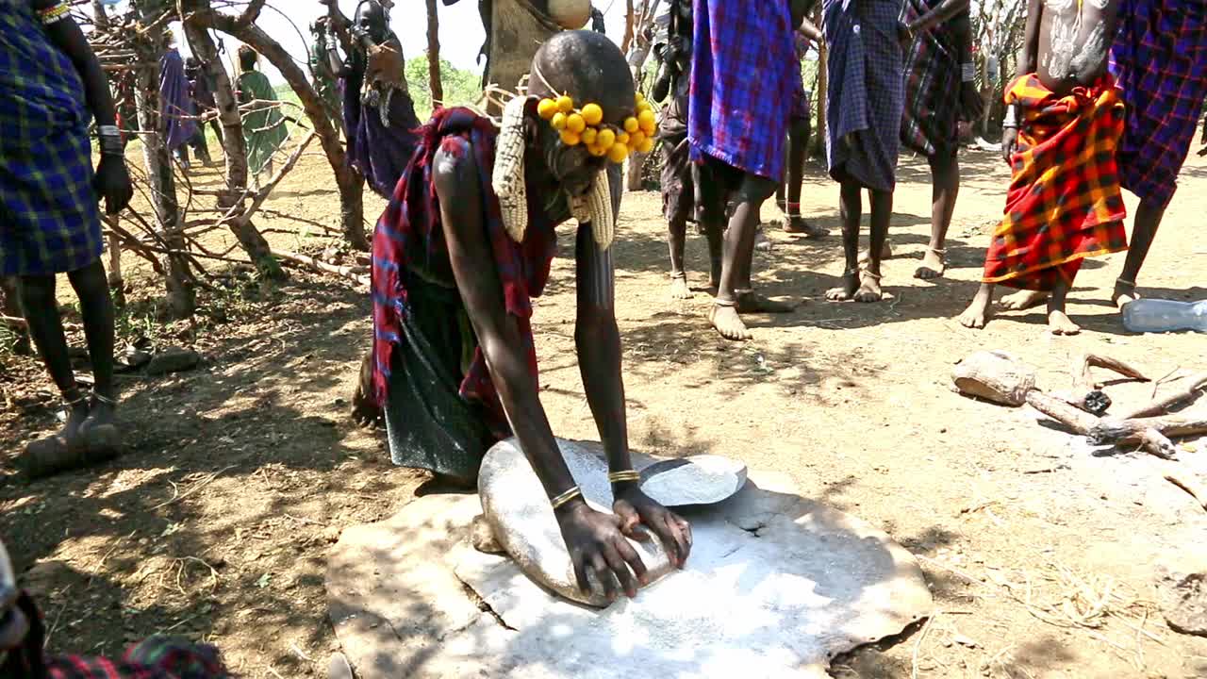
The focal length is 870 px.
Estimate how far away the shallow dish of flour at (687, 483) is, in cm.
218.2
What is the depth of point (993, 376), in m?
2.918
